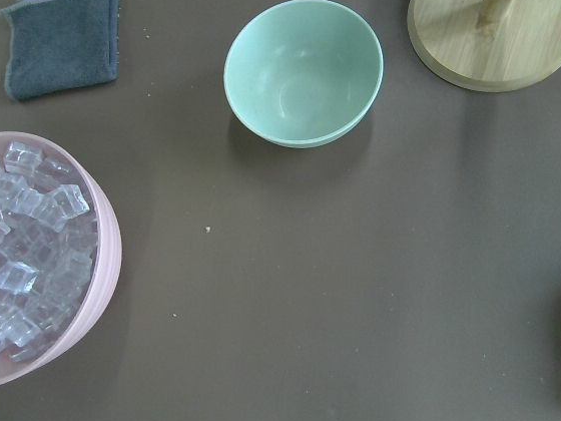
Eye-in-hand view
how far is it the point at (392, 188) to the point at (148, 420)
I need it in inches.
11.5 inches
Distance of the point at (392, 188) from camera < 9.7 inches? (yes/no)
No
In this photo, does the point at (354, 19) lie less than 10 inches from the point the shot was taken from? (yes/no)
No
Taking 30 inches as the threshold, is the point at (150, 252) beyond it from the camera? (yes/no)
No
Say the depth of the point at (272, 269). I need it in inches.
16.3 inches
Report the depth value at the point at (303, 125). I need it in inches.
16.7 inches
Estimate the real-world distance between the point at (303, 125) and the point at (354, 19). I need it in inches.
4.0 inches
